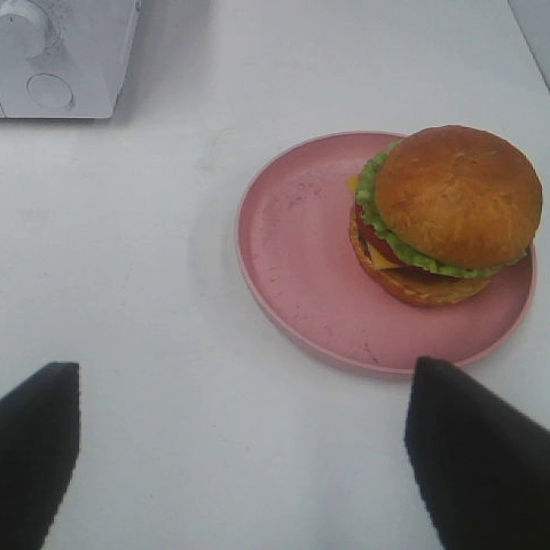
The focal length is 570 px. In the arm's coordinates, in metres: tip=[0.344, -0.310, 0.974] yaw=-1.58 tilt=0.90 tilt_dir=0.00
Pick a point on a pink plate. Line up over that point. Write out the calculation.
Pink plate: pixel (303, 251)
Where the gripper would land: (238, 522)
Error right in the image ≈ 0.047 m
Error up in the image ≈ 0.181 m
Image right, in the arm's axes = (cos(yaw), sin(yaw)) = (cos(-1.58), sin(-1.58)) = (-0.009, -1.000)
Image up, in the arm's axes = (-sin(yaw), cos(yaw)) = (1.000, -0.009)
Move = error right × image right + error up × image up = 0.047 × (-0.009, -1.000) + 0.181 × (1.000, -0.009) = (0.181, -0.049) m
New position = tip + move = (0.344, -0.310) + (0.181, -0.049) = (0.525, -0.359) m
Distance to move = √(0.181² + (-0.049)²) = 0.188 m
Lined up before moving (within 0.02 m)? 0.188 ≥ 0.02, so no
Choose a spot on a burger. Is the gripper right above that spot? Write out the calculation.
Burger: pixel (447, 212)
Where the gripper would land: (238, 522)
Error right in the image ≈ 0.121 m
Error up in the image ≈ 0.156 m
Image right, in the arm's axes = (cos(yaw), sin(yaw)) = (cos(-1.58), sin(-1.58)) = (-0.009, -1.000)
Image up, in the arm's axes = (-sin(yaw), cos(yaw)) = (1.000, -0.009)
Move = error right × image right + error up × image up = 0.121 × (-0.009, -1.000) + 0.156 × (1.000, -0.009) = (0.155, -0.122) m
New position = tip + move = (0.344, -0.310) + (0.155, -0.122) = (0.499, -0.432) m
Distance to move = √(0.155² + (-0.122)²) = 0.197 m
Lined up (within 0.02 m)? 0.197 ≥ 0.02, so no
